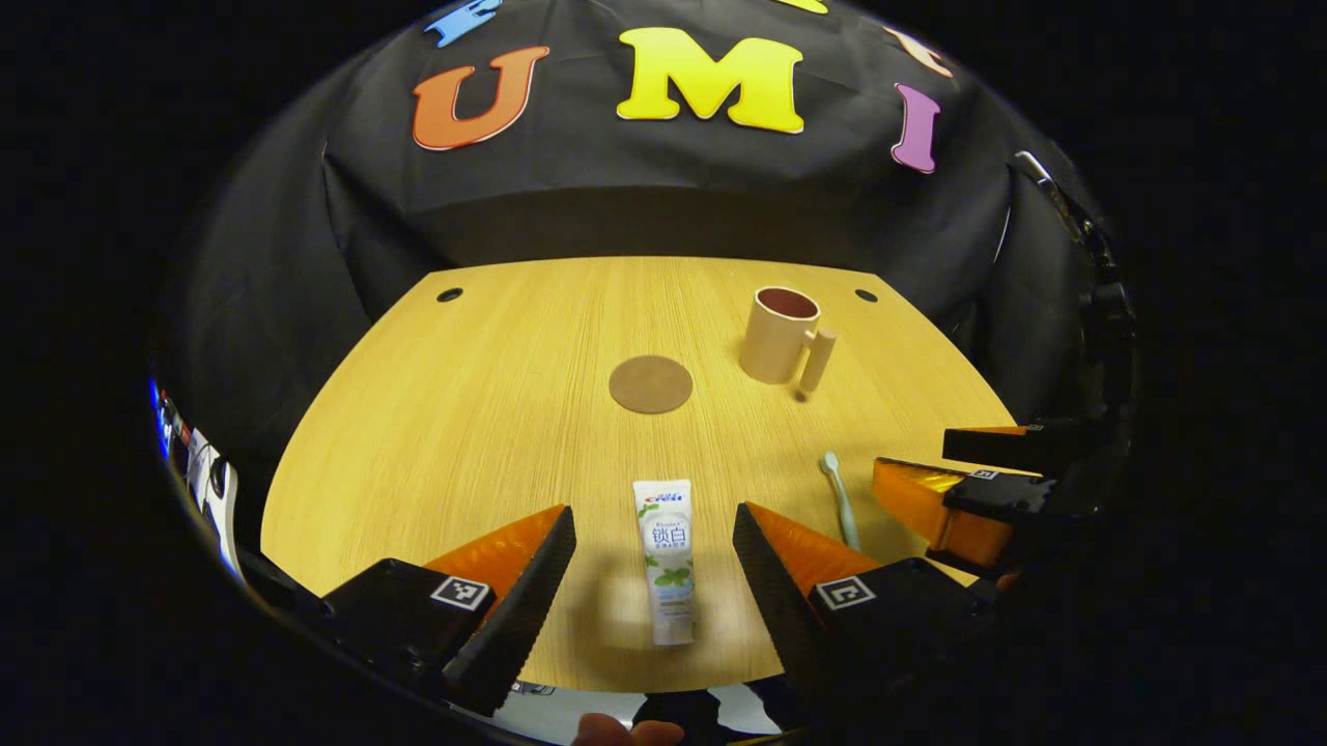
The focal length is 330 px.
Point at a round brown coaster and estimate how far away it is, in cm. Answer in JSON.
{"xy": [650, 384], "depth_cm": 35.1}
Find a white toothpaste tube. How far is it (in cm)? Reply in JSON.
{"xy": [666, 560], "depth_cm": 20.1}
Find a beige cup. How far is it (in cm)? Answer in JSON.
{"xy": [780, 335], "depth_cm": 31.1}
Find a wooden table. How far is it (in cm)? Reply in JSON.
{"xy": [498, 414], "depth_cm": 31.3}
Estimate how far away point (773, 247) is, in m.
0.614
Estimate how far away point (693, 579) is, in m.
0.195
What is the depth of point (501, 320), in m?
0.442
